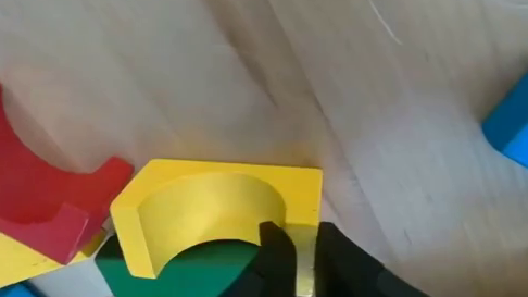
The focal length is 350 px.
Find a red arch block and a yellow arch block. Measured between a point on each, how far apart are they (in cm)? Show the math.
Red arch block: pixel (42, 202), depth ~ 12.2 cm
Yellow arch block: pixel (190, 202), depth ~ 11.9 cm
Offset across the image ~ 5.2 cm
Depth offset = 12.2 - 11.9 = 0.3 cm
Total distance = sqrt(offset across the image**2 + depth offset**2) = sqrt(5.2**2 + 0.3**2) = 5.2 cm
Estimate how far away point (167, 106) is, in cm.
11.4
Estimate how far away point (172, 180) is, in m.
0.11
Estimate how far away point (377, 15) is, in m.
0.09
